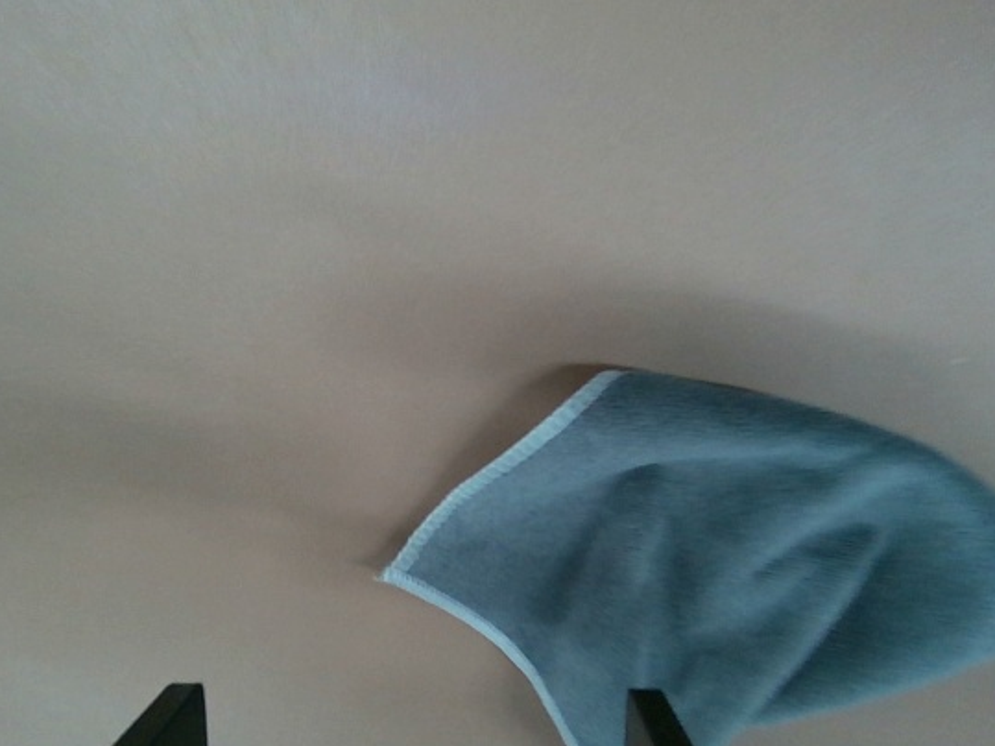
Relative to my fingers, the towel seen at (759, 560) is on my right.
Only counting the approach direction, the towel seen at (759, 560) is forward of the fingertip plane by 10.7 centimeters.
